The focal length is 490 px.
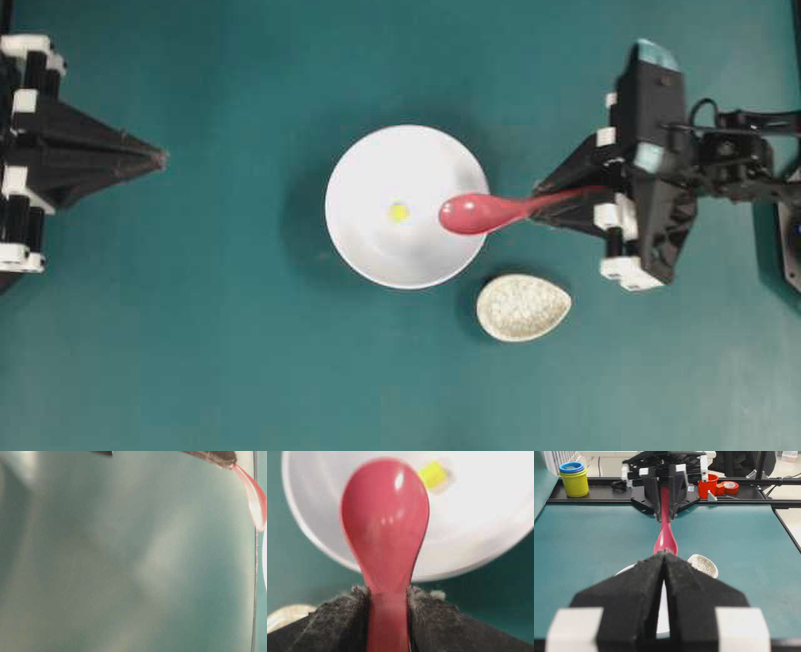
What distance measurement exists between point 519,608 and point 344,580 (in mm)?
114

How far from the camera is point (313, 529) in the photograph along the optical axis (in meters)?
0.263

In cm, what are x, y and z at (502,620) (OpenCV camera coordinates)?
(6.2, 4.2, 29.5)

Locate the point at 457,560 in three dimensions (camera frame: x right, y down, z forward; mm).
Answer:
(30, 5, 261)

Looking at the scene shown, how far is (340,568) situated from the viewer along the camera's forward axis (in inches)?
12.74

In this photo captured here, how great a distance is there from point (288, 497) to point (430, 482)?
93mm

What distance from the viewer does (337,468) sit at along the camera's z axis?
1.018 feet

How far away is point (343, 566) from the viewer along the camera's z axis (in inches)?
12.75

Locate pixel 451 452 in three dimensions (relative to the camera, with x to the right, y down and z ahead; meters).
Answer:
(0.034, -0.065, 0.326)

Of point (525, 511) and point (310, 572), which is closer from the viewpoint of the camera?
point (525, 511)

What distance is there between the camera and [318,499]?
0.945 feet

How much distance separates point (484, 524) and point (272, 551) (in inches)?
5.76

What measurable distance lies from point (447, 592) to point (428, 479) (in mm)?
72

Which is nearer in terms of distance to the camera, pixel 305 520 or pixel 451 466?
pixel 305 520

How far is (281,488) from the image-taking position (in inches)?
13.89

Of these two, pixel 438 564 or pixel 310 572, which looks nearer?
pixel 438 564

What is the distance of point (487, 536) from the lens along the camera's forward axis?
10.87 inches

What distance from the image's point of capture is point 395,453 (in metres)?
0.328

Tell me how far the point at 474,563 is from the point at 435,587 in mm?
71

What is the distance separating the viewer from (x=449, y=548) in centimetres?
28.8

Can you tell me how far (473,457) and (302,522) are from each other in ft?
0.407
